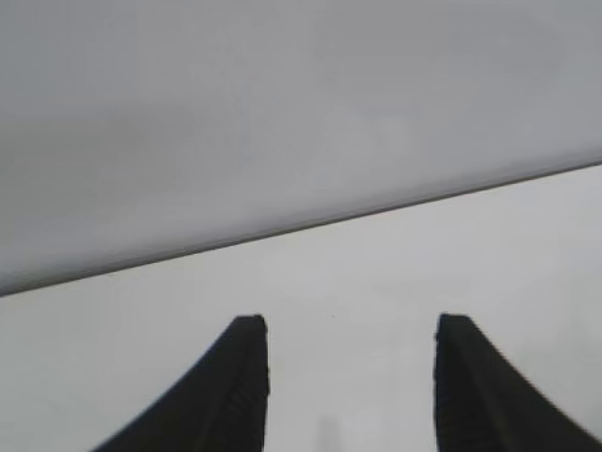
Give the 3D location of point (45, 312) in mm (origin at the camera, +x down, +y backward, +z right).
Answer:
(35, -287, -104)

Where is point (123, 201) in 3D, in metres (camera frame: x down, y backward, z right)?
(-0.010, -0.288, -0.074)

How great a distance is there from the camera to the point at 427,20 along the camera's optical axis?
24.1cm

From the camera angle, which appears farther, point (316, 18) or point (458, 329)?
point (316, 18)

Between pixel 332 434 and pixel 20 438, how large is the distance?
0.12 m

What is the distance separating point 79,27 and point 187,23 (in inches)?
1.26

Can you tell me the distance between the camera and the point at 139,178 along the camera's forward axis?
0.28m

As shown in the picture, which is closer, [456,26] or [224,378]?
[224,378]

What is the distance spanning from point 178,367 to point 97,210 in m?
0.07

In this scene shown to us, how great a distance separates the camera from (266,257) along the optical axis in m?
0.30

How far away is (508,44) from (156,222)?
16.9 centimetres

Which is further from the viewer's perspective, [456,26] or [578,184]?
[578,184]

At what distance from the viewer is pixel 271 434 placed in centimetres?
26.3

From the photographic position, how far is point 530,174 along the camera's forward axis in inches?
13.31

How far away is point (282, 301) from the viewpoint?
11.44 inches

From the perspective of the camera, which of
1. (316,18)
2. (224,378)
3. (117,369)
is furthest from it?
(117,369)

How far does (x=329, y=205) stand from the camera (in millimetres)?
321

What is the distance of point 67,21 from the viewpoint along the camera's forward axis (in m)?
0.21

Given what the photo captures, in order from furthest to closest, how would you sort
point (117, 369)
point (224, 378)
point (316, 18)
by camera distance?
1. point (117, 369)
2. point (316, 18)
3. point (224, 378)

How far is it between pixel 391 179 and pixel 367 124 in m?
0.04

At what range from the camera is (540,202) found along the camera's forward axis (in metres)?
0.32

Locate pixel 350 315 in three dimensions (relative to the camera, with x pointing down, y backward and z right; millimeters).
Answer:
(38, -287, 21)

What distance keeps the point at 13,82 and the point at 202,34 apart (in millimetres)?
62
